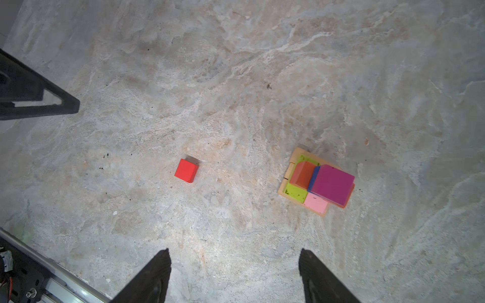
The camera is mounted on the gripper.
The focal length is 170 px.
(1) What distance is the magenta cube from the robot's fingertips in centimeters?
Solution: 13.1
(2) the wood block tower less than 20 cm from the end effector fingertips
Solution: Yep.
